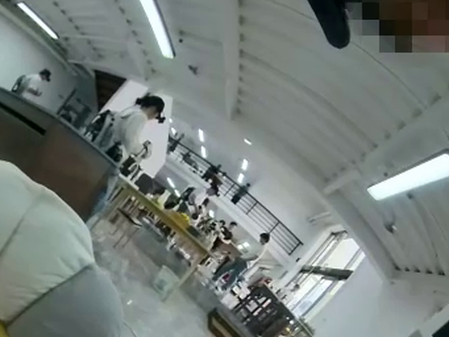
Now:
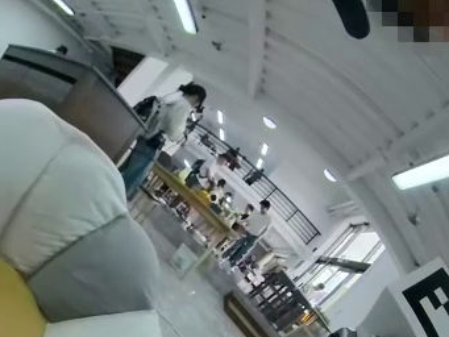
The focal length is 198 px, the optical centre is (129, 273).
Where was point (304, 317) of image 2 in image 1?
[290, 328]
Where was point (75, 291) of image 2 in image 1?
out of view
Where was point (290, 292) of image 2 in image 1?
[274, 305]
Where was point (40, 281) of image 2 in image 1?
[16, 329]
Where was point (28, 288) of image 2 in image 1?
[6, 335]
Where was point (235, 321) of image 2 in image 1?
out of view
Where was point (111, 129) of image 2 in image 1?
[82, 172]
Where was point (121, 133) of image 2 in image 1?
[93, 175]
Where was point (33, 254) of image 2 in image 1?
[10, 306]
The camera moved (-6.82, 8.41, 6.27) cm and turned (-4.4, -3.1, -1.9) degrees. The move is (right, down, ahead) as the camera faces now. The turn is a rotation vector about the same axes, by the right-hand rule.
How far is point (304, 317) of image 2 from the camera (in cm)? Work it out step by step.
In image 1: (290, 328)
Lens distortion: too large to triangulate
Depth by eye ≈ 288.1 cm
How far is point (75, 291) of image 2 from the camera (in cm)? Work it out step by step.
In image 1: out of view, so can't triangulate
Depth by eye ≈ 43.1 cm
